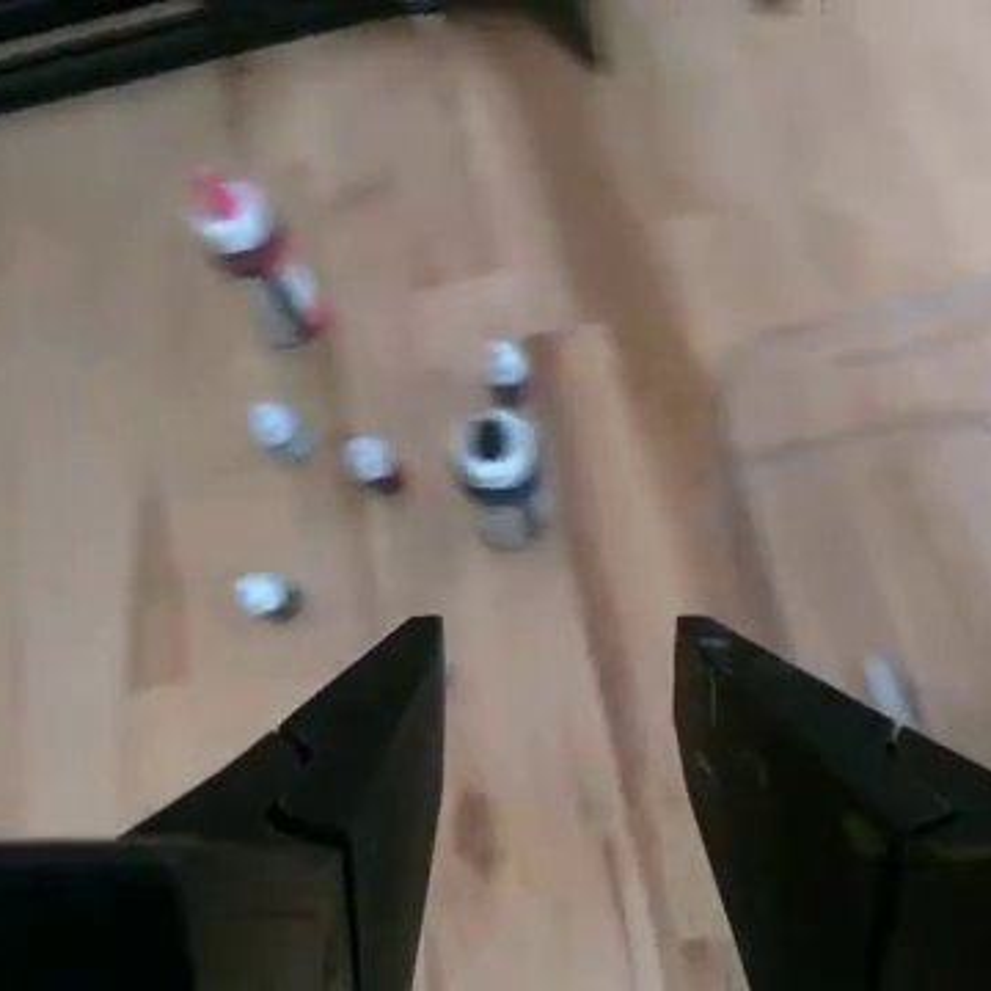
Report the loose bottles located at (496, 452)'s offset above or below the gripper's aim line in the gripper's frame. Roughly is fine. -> down: 2in
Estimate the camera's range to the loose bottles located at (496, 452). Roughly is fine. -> 13in
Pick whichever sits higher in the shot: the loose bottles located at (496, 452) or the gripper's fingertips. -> the loose bottles located at (496, 452)
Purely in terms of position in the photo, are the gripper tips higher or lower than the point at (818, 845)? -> higher
